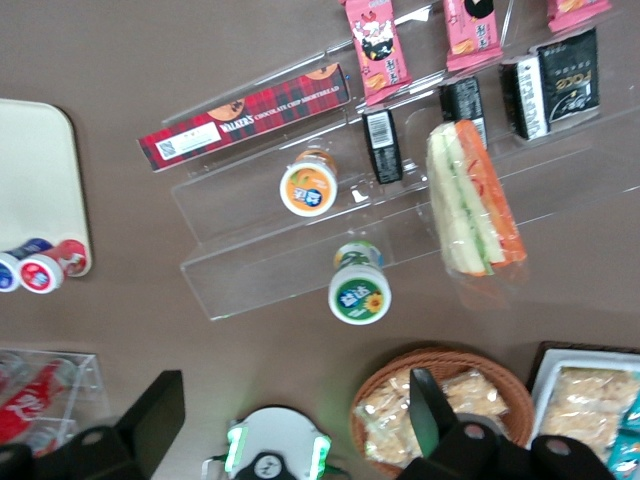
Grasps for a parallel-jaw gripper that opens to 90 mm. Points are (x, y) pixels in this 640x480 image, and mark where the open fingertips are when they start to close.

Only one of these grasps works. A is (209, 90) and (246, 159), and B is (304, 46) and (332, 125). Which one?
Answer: A

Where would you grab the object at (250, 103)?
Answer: [[236, 91], [257, 144]]

